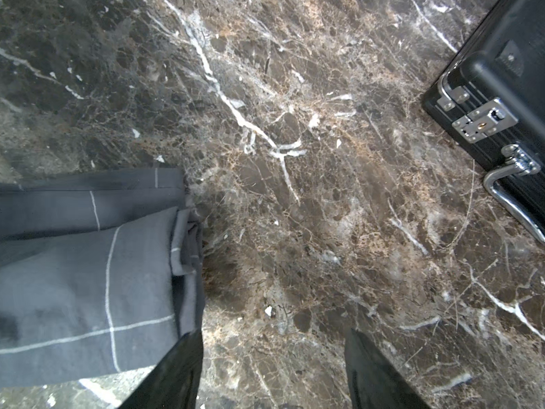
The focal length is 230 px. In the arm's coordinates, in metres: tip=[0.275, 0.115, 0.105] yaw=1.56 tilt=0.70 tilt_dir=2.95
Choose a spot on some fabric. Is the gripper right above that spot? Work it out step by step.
Fabric: at (75, 296)
Where the gripper would land: (255, 303)
Error right in the picture ~ -0.108 m
Error up in the picture ~ 0.012 m
Picture right, in the arm's axes = (cos(yaw), sin(yaw)) = (cos(1.56), sin(1.56)) = (0.011, 1.000)
Picture up, in the arm's axes = (-sin(yaw), cos(yaw)) = (-1.000, 0.011)
Move = error right * picture right + error up * picture up = -0.108 * (0.011, 1.000) + 0.012 * (-1.000, 0.011) = (-0.013, -0.108) m
Goal = tip + move = (0.275, 0.115) + (-0.013, -0.108) = (0.262, 0.007) m
Length of the move = sqrt((-0.013)**2 + (-0.108)**2) = 0.109 m
Lined up (within 0.02 m)? 0.109 >= 0.02, so no
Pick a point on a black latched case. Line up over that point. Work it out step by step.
Black latched case: at (516, 94)
Where the gripper would land: (255, 303)
Error right in the picture ~ 0.206 m
Error up in the picture ~ 0.156 m
Picture right, in the arm's axes = (cos(yaw), sin(yaw)) = (cos(1.56), sin(1.56)) = (0.011, 1.000)
Picture up, in the arm's axes = (-sin(yaw), cos(yaw)) = (-1.000, 0.011)
Move = error right * picture right + error up * picture up = 0.206 * (0.011, 1.000) + 0.156 * (-1.000, 0.011) = (-0.154, 0.208) m
Goal = tip + move = (0.275, 0.115) + (-0.154, 0.208) = (0.121, 0.323) m
Length of the move = sqrt((-0.154)**2 + 0.208**2) = 0.259 m
Lined up before the move (within 0.02 m)? 0.259 >= 0.02, so no
